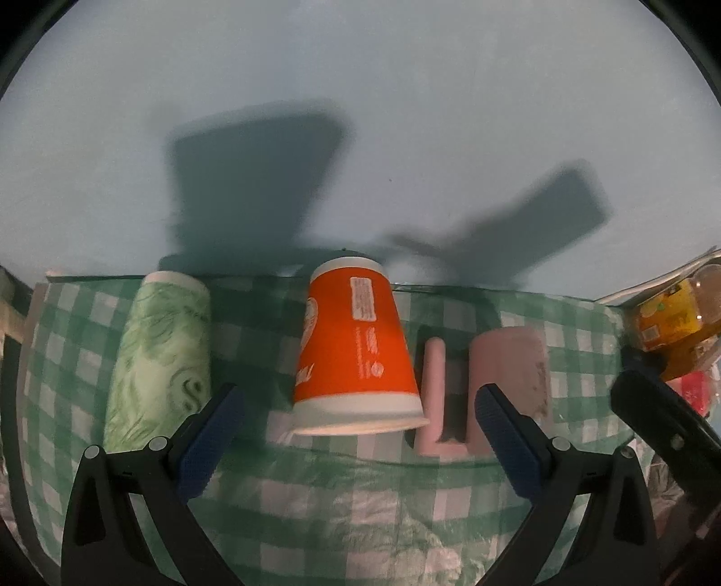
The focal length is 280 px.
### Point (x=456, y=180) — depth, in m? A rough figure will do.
I'd estimate 0.16 m.

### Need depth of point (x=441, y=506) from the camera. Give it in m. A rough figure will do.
The camera is 0.17 m from point (x=441, y=506).

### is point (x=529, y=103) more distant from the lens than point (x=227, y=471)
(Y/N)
N

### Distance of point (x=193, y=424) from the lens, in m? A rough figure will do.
I'd say 0.07 m.

